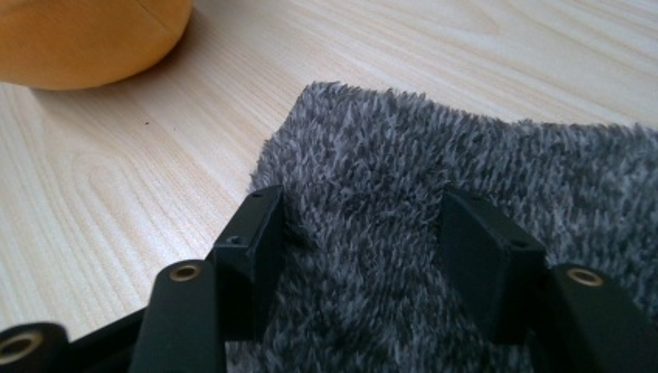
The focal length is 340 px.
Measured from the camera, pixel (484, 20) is 15.1 cm away.
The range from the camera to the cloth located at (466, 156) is 9.2 cm.
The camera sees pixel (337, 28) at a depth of 16.4 cm.
